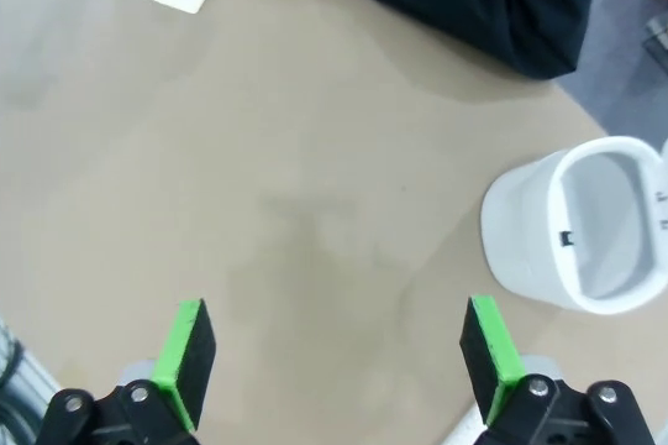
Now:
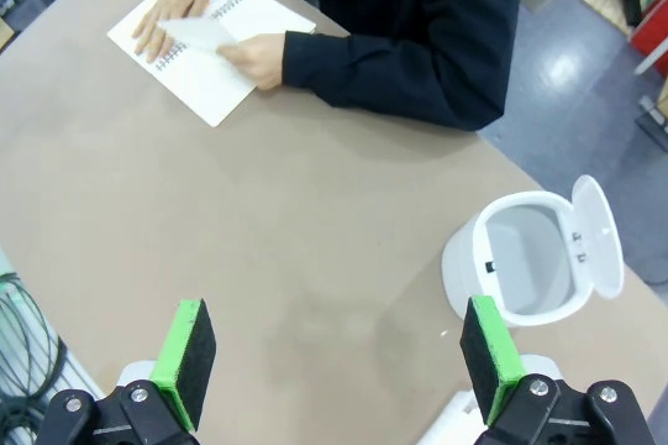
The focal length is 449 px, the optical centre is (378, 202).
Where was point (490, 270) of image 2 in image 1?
[567, 242]
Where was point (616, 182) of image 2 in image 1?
[622, 107]
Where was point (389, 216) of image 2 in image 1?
[415, 155]
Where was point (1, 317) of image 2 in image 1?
out of view
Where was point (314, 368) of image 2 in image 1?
[323, 355]
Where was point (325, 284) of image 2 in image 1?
[334, 247]
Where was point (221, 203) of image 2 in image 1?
[192, 143]
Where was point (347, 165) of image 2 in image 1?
[359, 86]
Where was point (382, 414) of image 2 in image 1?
[408, 405]
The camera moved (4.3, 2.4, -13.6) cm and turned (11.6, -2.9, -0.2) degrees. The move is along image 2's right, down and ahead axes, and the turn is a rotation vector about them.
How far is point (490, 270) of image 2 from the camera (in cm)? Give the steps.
In image 1: (567, 242)
Lens distortion: too large to triangulate
Depth ≈ 42.1 cm
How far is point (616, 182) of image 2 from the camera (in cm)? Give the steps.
In image 1: (622, 107)
Lens distortion: too large to triangulate
Depth ≈ 163.0 cm
